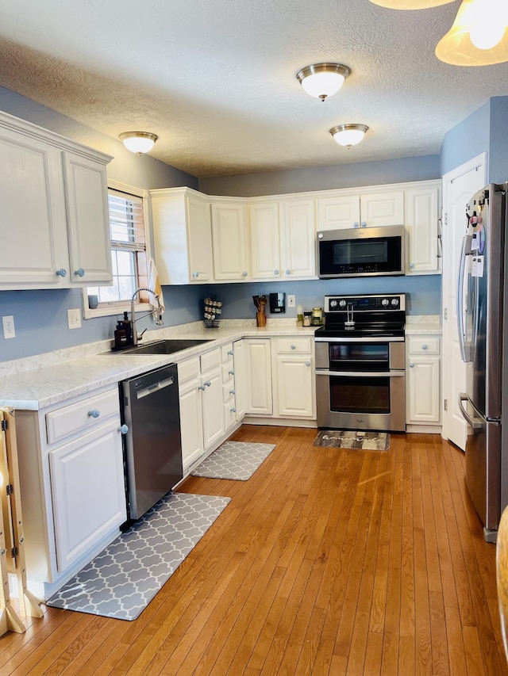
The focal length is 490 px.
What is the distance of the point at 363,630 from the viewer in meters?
1.87

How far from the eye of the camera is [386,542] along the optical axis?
2488 millimetres

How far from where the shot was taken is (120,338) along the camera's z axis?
3451 mm

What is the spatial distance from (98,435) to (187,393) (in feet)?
3.29

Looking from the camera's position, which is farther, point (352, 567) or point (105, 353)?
point (105, 353)

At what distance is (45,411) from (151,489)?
1010 mm

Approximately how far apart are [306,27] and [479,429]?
213 cm

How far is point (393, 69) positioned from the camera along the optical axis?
2.62 meters

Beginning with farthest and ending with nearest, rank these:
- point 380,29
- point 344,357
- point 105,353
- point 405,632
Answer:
point 344,357, point 105,353, point 380,29, point 405,632

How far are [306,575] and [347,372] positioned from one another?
221 cm

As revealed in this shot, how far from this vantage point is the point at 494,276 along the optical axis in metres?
2.33

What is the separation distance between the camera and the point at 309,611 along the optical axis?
1996 millimetres

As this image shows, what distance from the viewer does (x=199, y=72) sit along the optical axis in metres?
2.55

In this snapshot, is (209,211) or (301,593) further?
(209,211)

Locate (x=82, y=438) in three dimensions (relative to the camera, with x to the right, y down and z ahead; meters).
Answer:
(-0.80, 0.47, 2.26)

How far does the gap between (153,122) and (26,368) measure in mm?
1808

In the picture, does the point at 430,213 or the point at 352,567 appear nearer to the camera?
the point at 352,567

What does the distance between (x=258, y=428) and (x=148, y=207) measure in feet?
7.25

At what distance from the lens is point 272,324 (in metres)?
5.02

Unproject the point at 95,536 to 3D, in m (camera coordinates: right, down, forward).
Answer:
(-0.77, 0.96, 2.36)

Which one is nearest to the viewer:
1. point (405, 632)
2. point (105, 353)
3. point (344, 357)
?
point (405, 632)

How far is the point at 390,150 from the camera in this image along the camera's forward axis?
170 inches

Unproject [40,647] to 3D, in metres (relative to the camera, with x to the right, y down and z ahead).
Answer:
(-0.81, 1.18, 1.84)
